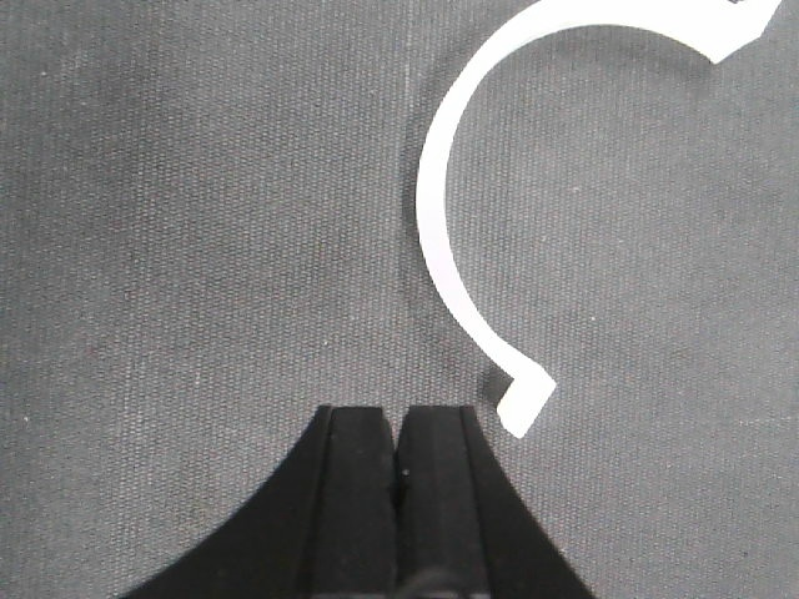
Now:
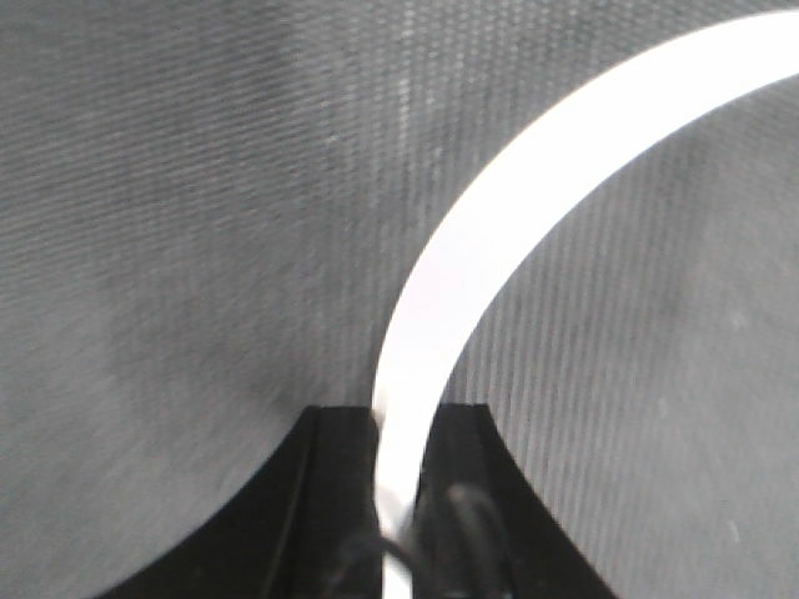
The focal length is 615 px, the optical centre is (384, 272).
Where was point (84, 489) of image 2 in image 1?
[238, 269]
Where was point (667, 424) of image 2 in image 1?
[561, 235]
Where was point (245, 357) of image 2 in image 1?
[338, 189]
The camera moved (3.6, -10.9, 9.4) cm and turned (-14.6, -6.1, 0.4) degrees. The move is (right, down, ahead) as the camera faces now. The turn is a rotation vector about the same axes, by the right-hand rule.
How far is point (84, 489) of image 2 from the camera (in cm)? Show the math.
Match in image 1: (238, 269)
Lens distortion: small
Corrected for the turn = (238, 269) rotated by (14.6, 6.1, -0.4) degrees = (302, 111)
Disparity in y = 111 - 489 = -378 px
Pixels from centre = 111 - 272 = -161 px
Depth = (focal length · move down - pixels from centre · move ahead) / disparity = (615 · (-10.9) - (-161) · 9.4) / (-378) = (-6703.5 - (-1513.4)) / (-378) = -5190.1 / (-378) = 13.7 cm
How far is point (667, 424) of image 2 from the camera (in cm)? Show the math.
Match in image 1: (561, 235)
Lens distortion: small
Corrected for the turn = (561, 235) rotated by (14.6, 6.1, -0.4) degrees = (645, 65)
Disparity in y = 65 - 424 = -359 px
Pixels from centre = 65 - 272 = -207 px
Depth = (focal length · move down - pixels from centre · move ahead) / disparity = (615 · (-10.9) - (-207) · 9.4) / (-359) = (-6703.5 - (-1945.8)) / (-359) = -4757.7 / (-359) = 13.3 cm
